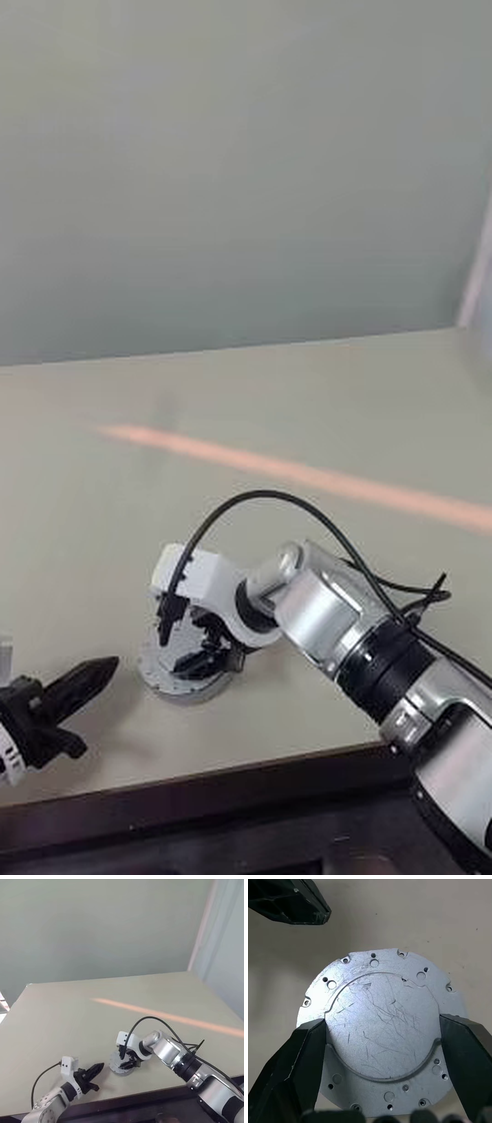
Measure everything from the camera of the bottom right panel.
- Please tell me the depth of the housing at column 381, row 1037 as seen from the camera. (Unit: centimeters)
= 9.3
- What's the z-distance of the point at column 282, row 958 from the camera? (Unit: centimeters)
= 14.6
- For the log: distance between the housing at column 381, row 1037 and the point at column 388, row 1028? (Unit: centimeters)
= 0.5
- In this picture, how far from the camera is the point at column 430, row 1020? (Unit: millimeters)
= 96
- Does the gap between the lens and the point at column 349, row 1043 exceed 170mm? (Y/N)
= N.
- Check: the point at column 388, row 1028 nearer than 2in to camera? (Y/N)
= N.
